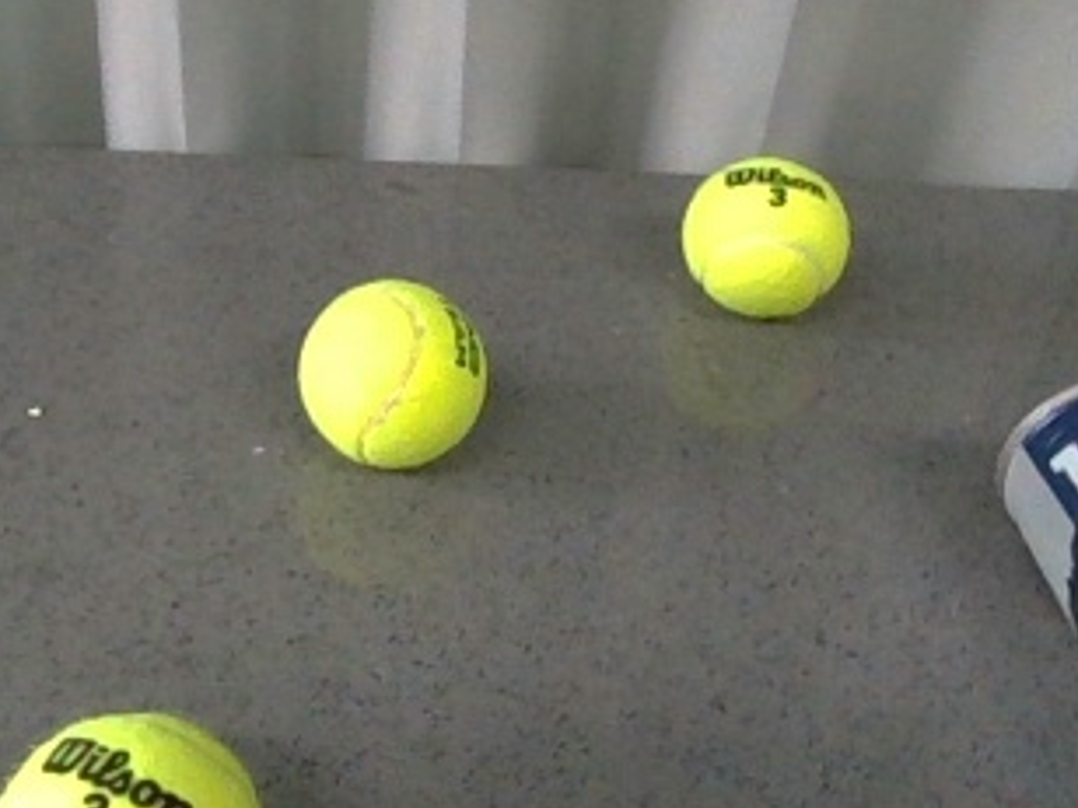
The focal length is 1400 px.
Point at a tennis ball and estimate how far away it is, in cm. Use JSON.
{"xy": [390, 369], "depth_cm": 47.8}
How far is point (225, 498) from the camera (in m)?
0.493
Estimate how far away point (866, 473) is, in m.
0.522
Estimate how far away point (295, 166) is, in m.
0.706
